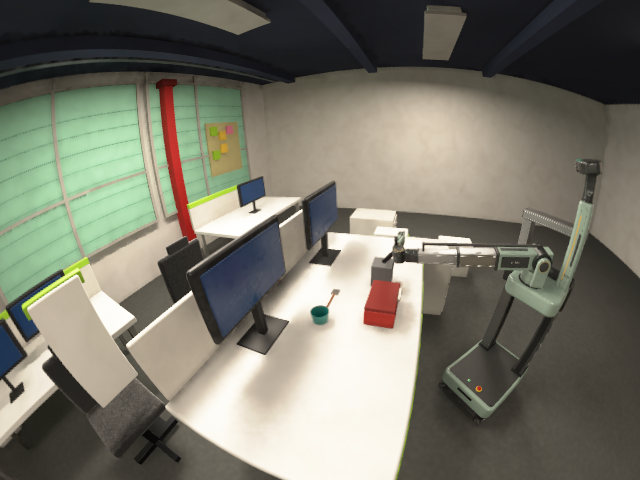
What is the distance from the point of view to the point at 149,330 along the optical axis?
2.352ft

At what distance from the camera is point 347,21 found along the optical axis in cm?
205.5

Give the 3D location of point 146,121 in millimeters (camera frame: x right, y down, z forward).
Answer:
(-2566, -1753, 2692)

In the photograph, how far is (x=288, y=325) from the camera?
1246 mm

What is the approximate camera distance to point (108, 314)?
132.7cm

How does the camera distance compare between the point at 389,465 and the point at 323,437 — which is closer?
the point at 389,465

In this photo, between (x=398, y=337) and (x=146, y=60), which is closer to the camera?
(x=398, y=337)

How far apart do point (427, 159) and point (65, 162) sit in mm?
6017

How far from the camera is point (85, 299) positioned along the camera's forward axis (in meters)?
0.685

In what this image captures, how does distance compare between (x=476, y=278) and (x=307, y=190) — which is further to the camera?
(x=307, y=190)

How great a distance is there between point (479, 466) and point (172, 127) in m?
4.931

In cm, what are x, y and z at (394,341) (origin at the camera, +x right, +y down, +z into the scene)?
(36.0, 49.0, 107.9)

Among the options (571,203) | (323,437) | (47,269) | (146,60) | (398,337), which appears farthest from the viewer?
(571,203)

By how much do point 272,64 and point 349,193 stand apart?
10.683 feet

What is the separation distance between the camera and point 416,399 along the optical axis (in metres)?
1.422

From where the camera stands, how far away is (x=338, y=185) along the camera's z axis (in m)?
5.555

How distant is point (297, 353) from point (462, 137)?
5.003 metres

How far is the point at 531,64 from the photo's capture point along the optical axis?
7.149 feet

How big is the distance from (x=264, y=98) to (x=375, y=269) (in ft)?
18.225

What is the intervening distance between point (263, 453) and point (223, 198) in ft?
10.671

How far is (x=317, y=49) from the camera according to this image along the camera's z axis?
10.049 feet

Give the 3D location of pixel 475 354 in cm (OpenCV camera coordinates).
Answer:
(114.3, 84.2, 141.4)

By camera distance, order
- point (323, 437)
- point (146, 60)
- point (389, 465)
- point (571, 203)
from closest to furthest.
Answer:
point (389, 465)
point (323, 437)
point (146, 60)
point (571, 203)
